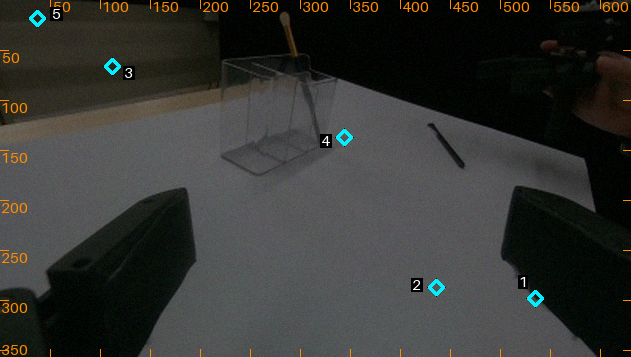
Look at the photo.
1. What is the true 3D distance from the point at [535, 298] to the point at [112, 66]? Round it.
About 165 centimetres apart.
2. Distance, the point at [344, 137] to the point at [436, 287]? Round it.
Just about 26 centimetres.
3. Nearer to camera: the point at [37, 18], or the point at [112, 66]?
Closer: the point at [37, 18]
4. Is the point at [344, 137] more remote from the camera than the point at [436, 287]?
yes
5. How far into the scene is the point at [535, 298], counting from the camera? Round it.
25 centimetres.
